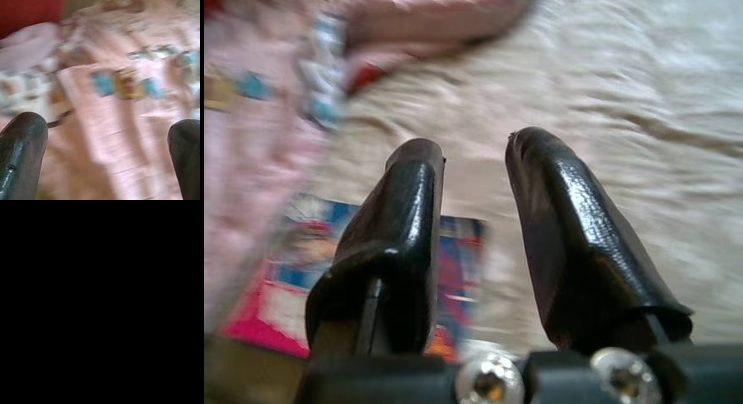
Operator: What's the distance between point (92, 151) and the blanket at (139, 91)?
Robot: Looks like 16.8cm.
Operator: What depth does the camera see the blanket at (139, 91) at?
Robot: Looks like 46.6cm.
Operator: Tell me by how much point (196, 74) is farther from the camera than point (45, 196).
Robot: 19.0cm more distance.
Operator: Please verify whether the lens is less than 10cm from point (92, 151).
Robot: No.
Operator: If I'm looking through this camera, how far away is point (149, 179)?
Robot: Around 35.8cm.
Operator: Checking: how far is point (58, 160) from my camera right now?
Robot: 34.8cm, roughly.
